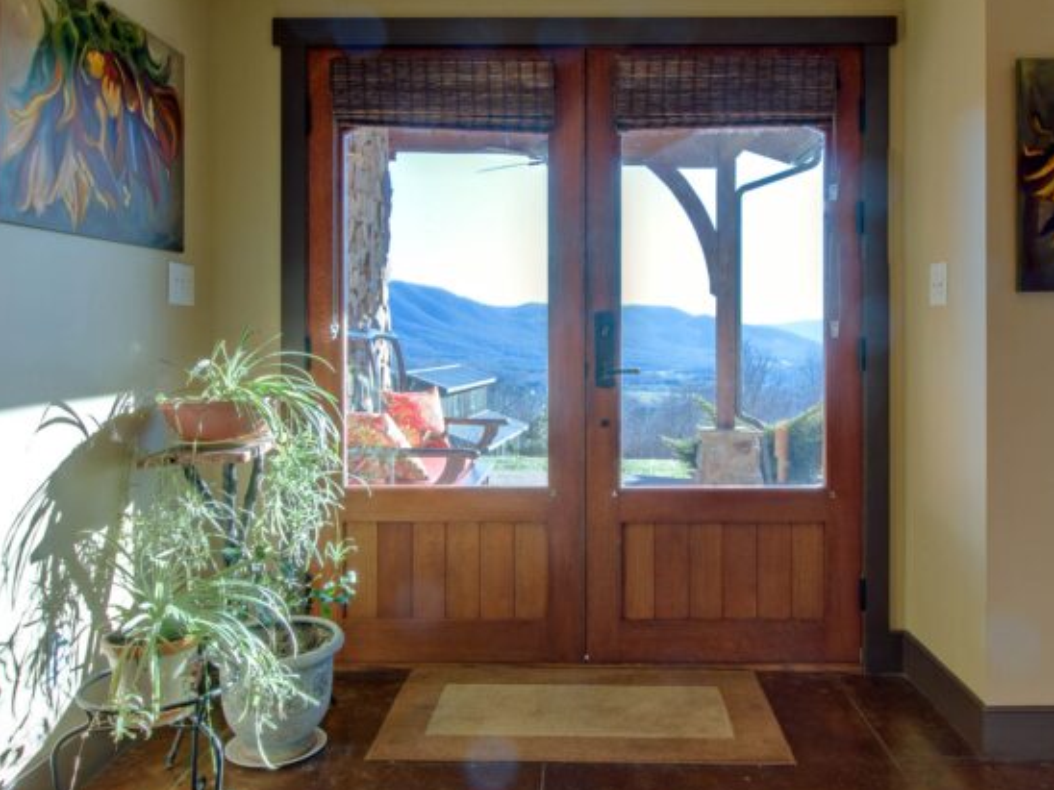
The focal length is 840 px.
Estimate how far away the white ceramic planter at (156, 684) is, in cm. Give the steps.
Endpoints: (103, 651), (197, 651)
Real size: about 22.6 cm
Size in pixels = 197 - 103 = 94 px
Distance = focal length * real size / size in pixels = 840 * 22.6 / 94 = 202.0 cm
